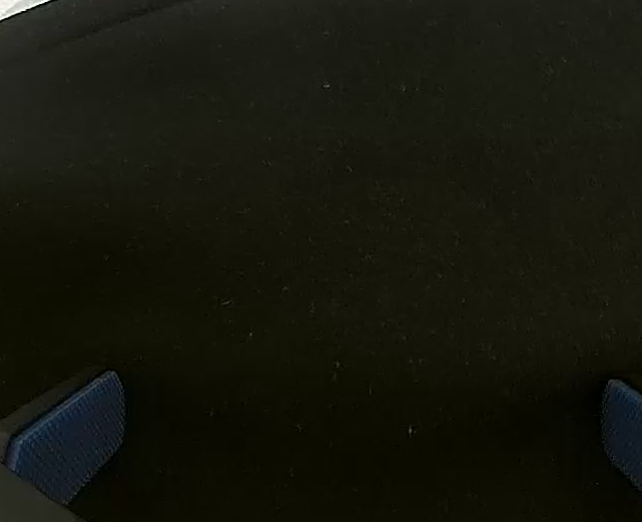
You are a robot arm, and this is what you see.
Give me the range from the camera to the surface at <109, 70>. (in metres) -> About 0.161 metres.
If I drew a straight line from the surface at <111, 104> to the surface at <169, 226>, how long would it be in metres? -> About 0.032 metres.
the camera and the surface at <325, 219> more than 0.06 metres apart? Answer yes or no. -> Yes.
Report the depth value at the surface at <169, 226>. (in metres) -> About 0.153 metres.
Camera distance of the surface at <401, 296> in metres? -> About 0.147 metres.
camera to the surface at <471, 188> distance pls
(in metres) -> About 0.155 metres.
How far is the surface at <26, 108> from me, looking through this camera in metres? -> About 0.160 metres.
